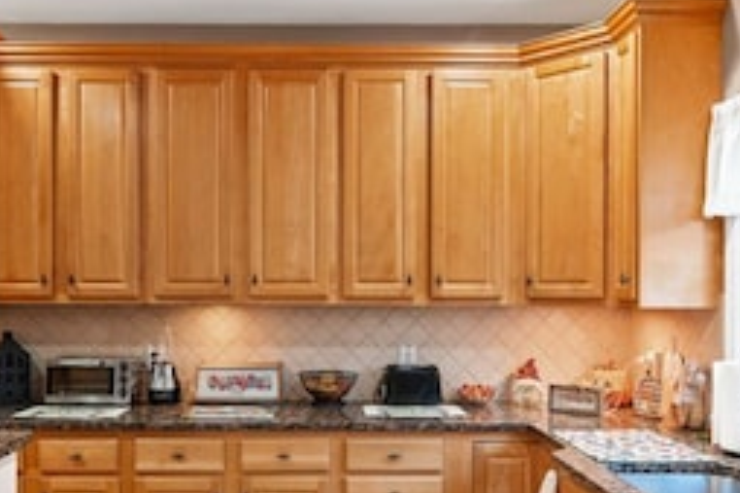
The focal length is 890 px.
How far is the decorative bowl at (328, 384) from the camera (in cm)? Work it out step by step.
Edges: (298, 378), (359, 378)
Physical size ≈ 28.2 cm
Size in pixels = 359 − 298 = 61 px
Depth = focal length × physical size / size in pixels = 890 × 28.2 / 61 = 411.4 cm
